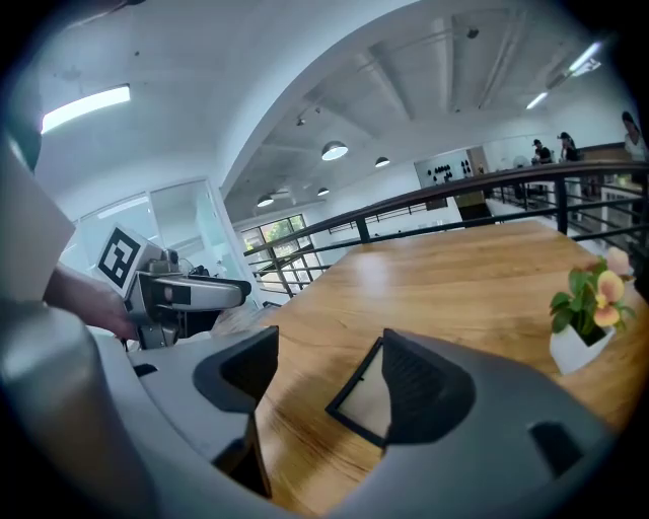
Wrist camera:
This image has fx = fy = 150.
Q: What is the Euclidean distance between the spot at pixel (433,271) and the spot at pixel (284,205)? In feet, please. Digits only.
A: 17.3
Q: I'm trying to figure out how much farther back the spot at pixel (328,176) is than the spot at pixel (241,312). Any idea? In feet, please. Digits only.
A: 9.6
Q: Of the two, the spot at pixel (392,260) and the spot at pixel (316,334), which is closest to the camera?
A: spot at pixel (316,334)
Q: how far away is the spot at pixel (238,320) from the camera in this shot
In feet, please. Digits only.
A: 7.4
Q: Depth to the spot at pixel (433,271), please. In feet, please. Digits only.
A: 1.3
